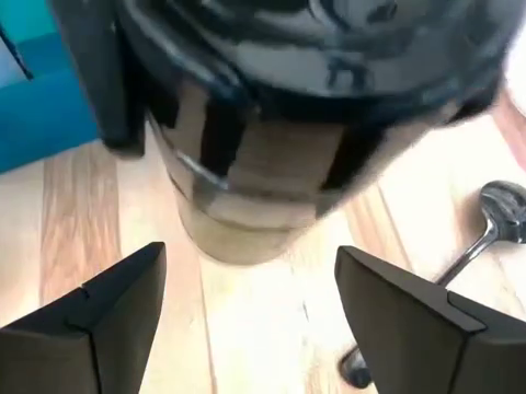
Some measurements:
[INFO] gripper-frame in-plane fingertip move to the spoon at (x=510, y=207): 16.5 centimeters to the right; 2.4 centimeters down
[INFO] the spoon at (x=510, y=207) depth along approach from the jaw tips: 10.3 centimeters
